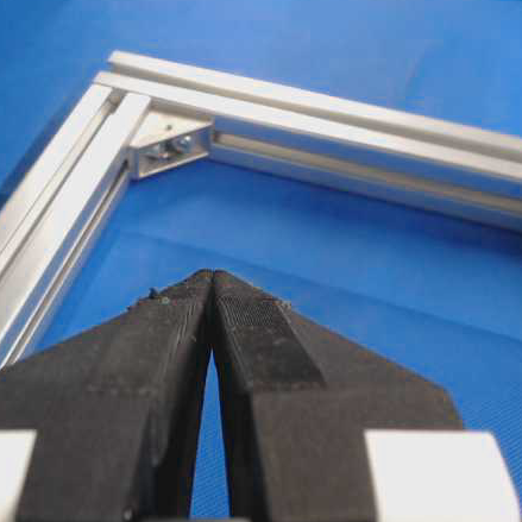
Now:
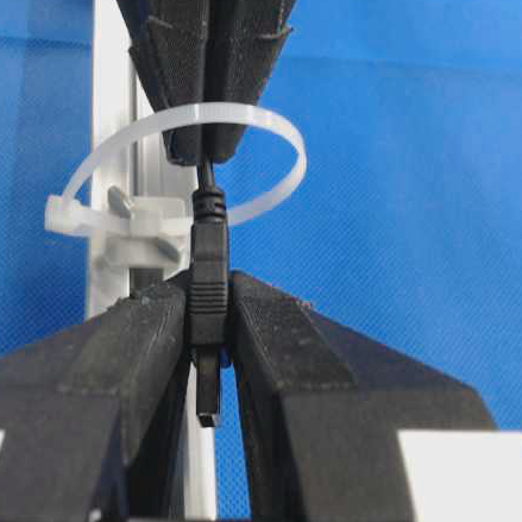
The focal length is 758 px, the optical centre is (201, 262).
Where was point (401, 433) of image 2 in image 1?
on the gripper
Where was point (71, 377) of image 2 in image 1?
on the gripper
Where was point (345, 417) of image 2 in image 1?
on the gripper
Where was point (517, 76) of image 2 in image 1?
out of view
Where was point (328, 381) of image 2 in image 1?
on the gripper
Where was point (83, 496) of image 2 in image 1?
on the gripper
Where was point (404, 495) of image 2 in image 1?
on the gripper
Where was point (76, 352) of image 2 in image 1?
on the gripper
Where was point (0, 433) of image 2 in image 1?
on the gripper
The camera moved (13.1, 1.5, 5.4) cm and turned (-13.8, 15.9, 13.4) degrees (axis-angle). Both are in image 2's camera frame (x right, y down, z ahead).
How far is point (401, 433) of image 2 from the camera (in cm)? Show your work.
In image 1: it moves with the camera, so can't triangulate
Estimated depth ~ 6.9 cm
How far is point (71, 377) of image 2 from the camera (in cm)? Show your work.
In image 1: it moves with the camera, so can't triangulate
Estimated depth ~ 8.1 cm
